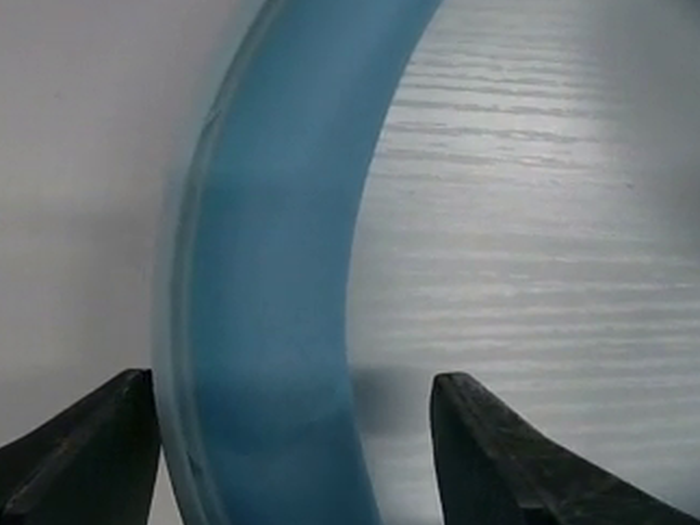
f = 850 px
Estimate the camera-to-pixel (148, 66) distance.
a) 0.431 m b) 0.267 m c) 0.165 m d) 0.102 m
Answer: c)
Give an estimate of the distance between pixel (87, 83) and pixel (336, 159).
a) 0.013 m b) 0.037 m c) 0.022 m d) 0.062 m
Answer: d)
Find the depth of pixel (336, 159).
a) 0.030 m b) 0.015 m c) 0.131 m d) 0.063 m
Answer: c)
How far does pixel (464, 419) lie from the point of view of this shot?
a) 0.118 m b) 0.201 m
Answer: a)
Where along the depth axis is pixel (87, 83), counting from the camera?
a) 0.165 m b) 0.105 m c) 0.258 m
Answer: a)
